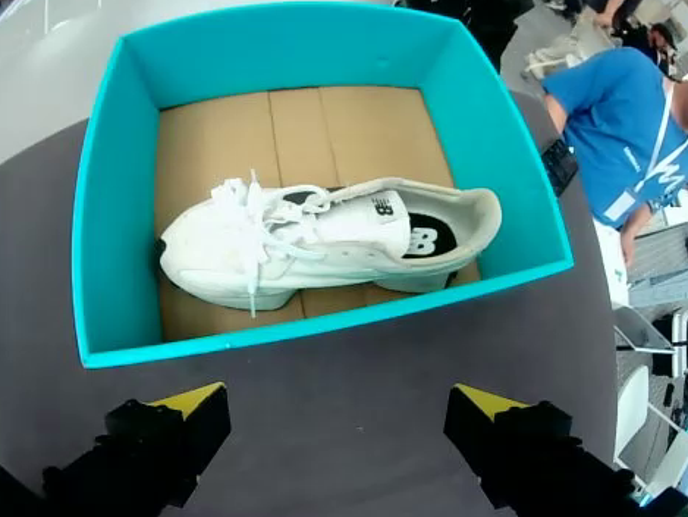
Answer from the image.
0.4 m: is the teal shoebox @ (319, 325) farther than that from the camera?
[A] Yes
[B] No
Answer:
B
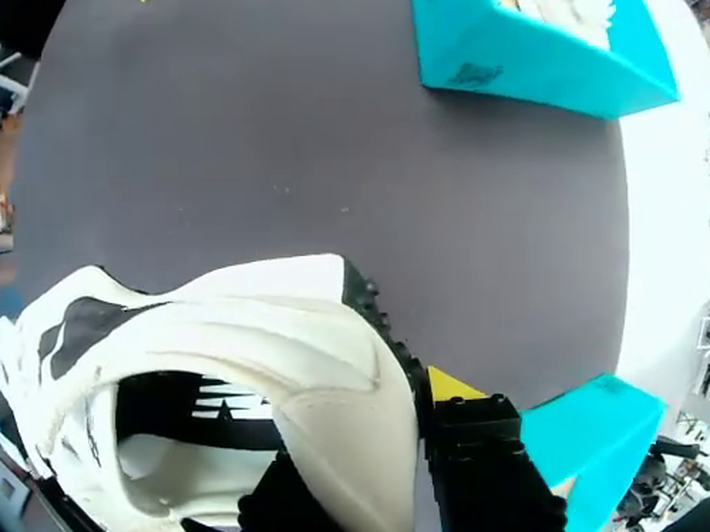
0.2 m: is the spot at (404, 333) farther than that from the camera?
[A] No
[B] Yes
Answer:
B
